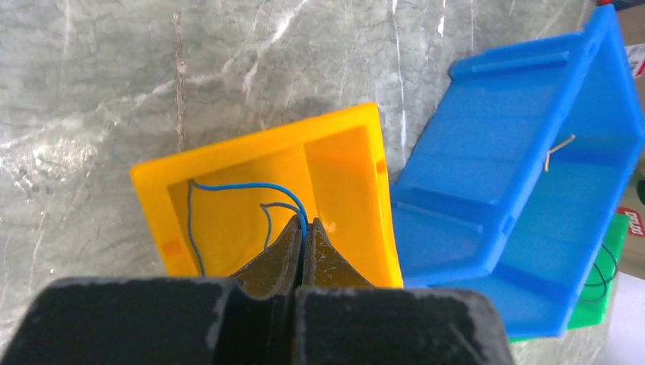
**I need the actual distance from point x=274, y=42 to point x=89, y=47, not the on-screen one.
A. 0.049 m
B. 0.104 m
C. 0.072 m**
B. 0.104 m

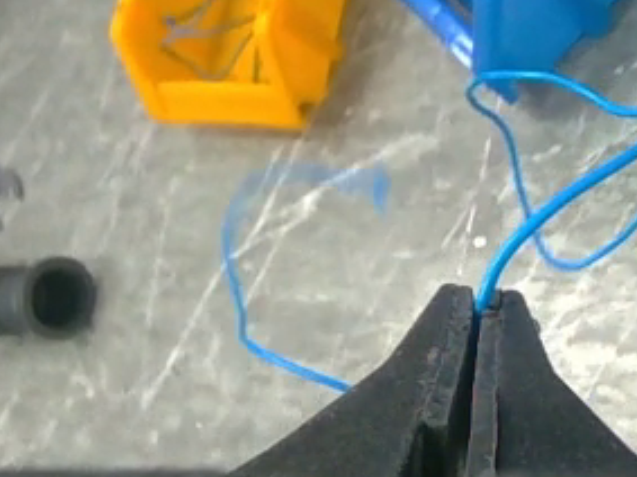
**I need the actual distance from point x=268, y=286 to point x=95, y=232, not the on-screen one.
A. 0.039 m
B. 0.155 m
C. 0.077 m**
B. 0.155 m

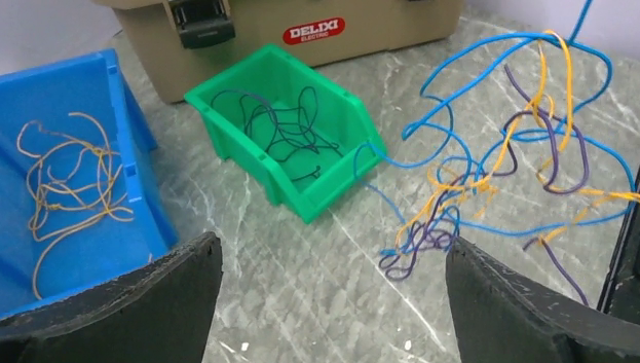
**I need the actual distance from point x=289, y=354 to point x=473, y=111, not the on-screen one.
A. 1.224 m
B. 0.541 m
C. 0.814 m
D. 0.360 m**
D. 0.360 m

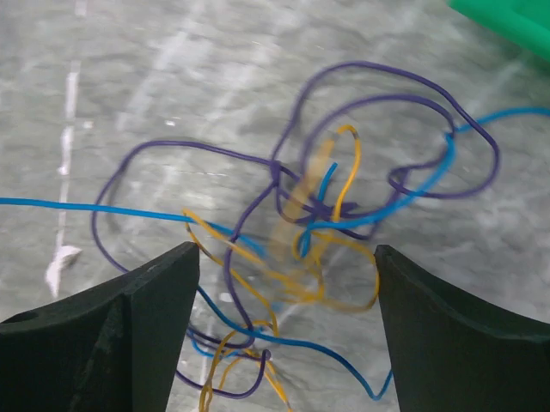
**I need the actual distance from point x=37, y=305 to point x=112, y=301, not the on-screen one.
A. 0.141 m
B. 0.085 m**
A. 0.141 m

